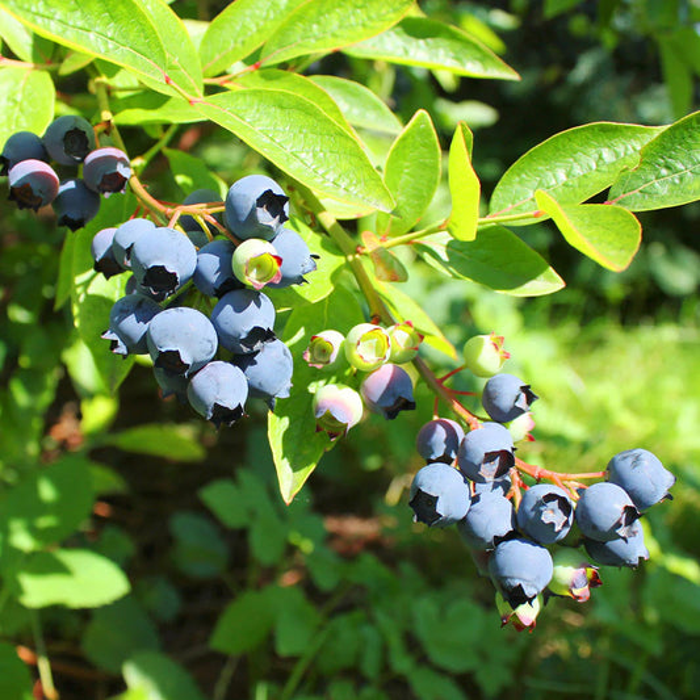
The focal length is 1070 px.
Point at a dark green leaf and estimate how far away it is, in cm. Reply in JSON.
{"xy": [434, 49], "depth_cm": 29.0}
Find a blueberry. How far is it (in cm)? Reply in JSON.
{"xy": [163, 260], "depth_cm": 20.7}
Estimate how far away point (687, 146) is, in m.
0.230
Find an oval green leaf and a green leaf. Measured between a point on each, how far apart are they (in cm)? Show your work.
Oval green leaf: pixel (300, 143), depth ≈ 22.0 cm
Green leaf: pixel (297, 407), depth ≈ 24.2 cm
Gap across the image ≈ 5.6 cm
Depth gap = 24.2 - 22.0 = 2.2 cm
Distance = sqrt(gap across the image^2 + depth gap^2) = sqrt(5.6^2 + 2.2^2) = 6.0 cm
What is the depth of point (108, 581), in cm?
38.0
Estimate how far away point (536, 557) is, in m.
0.216
